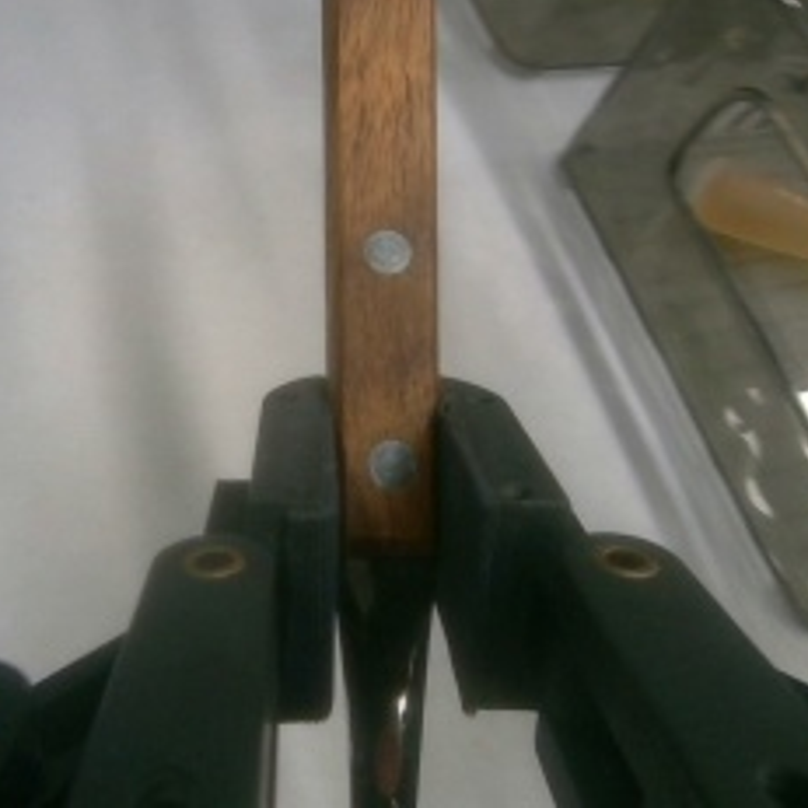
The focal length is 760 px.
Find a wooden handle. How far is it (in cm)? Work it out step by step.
Location: (386, 68)
Opposite edges: (330, 262), (435, 261)
Span in pixels = √((435 - 330)² + (262 - 261)²) = 105 px
True span ≈ 1.2 cm
Depth = focal length × true span / span in pixels = 760 × 1.2 / 105 = 8.7 cm
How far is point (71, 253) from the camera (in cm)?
17.9
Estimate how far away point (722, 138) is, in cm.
17.4
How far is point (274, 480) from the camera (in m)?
0.078
